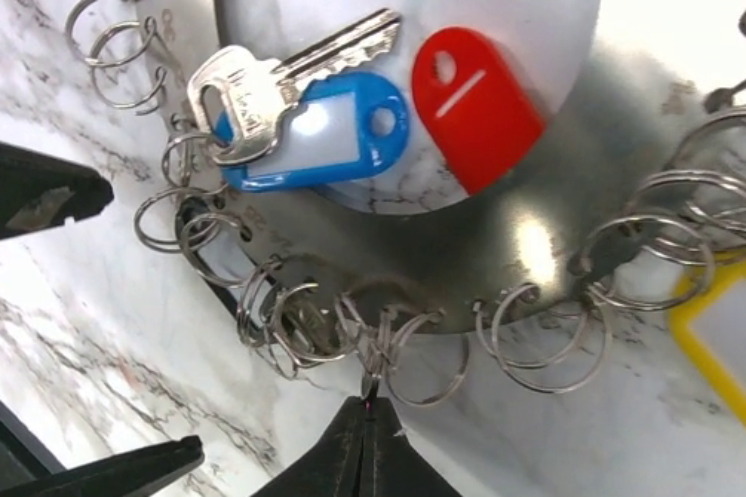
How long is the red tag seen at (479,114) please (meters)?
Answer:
0.030 m
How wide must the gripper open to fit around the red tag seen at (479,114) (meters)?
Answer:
0.020 m
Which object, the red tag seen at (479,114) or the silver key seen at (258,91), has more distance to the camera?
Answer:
the silver key
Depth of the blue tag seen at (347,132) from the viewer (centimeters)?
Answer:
12.8 cm
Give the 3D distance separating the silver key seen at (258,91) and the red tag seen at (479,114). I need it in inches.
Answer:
2.1 in
